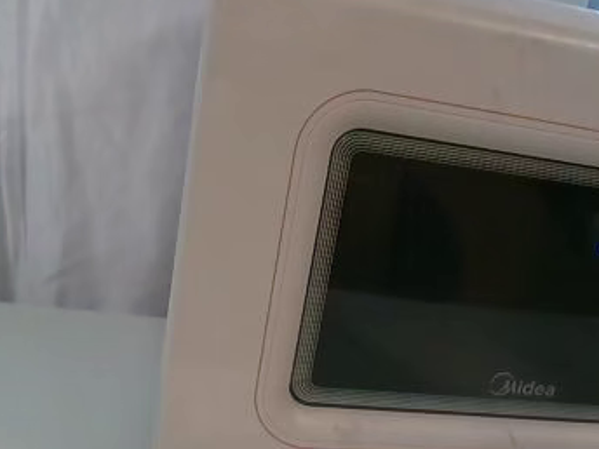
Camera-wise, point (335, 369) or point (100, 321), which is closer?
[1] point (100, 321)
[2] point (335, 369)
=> 2
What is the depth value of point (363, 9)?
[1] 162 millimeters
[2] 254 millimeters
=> 2
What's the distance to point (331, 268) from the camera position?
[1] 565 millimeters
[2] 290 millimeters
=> 2
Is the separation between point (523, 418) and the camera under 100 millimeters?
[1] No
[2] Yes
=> 1
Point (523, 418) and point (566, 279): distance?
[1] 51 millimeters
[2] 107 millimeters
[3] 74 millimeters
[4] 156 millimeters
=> 3
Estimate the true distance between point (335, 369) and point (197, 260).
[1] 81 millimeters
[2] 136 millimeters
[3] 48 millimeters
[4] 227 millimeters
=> 1
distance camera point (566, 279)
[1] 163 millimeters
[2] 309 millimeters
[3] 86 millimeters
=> 2
